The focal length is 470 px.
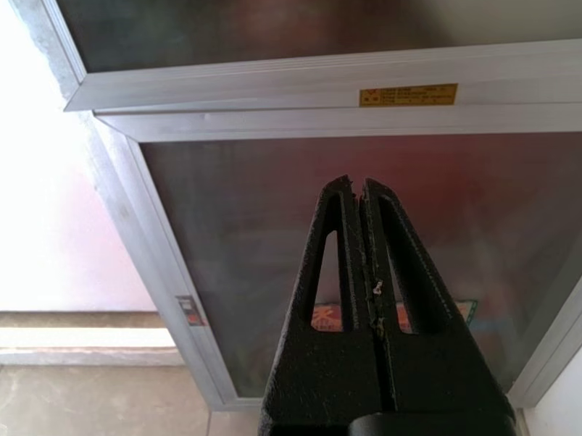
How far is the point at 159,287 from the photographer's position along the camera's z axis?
70.3cm

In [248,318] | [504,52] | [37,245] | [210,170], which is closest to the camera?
[504,52]

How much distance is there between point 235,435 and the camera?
1.16 metres

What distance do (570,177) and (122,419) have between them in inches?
45.68

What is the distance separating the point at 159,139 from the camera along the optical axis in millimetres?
496

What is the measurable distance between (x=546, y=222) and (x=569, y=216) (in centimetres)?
2.5

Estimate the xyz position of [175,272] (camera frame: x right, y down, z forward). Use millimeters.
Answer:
(-160, 76, 671)

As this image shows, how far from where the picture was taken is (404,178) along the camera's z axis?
51.1 cm

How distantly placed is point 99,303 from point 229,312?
22.19 inches

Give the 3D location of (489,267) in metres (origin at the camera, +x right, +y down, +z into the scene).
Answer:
(0.267, 0.066, 0.618)

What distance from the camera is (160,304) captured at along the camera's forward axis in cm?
73.6

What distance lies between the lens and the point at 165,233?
24.03 inches

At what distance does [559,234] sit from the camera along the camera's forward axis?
1.831 ft

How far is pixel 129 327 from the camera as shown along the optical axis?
3.914 feet

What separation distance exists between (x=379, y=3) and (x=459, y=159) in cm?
18.8

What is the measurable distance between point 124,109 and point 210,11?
0.460 ft

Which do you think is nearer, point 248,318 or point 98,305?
point 248,318

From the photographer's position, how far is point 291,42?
41.2 cm

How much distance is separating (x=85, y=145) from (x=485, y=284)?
54.0 cm

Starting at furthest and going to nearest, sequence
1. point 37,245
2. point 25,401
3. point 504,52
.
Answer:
point 25,401
point 37,245
point 504,52

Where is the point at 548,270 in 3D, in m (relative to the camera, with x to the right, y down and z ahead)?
(0.347, 0.071, 0.614)

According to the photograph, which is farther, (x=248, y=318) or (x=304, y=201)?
(x=248, y=318)

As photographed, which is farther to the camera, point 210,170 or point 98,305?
point 98,305
